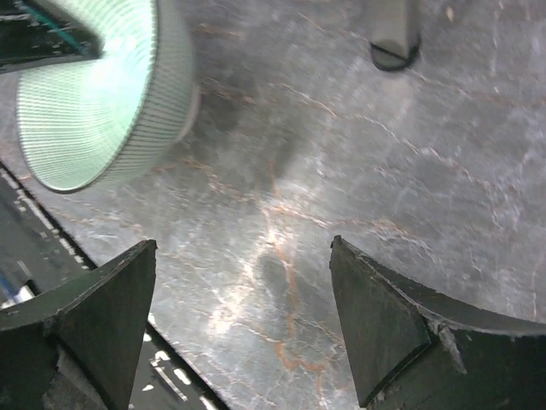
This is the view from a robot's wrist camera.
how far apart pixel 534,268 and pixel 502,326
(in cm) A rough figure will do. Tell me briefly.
Taking depth into account, pixel 534,268 and pixel 502,326 are 11 cm apart.

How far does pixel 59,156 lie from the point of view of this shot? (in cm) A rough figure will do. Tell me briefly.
Seen from the camera, pixel 59,156 lies at a depth of 18 cm.

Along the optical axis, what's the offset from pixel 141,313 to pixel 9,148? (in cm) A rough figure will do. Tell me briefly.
The range offset of pixel 9,148 beyond pixel 141,313 is 16 cm.

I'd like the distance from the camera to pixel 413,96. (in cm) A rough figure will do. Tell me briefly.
The estimated depth of pixel 413,96 from the camera is 18 cm.

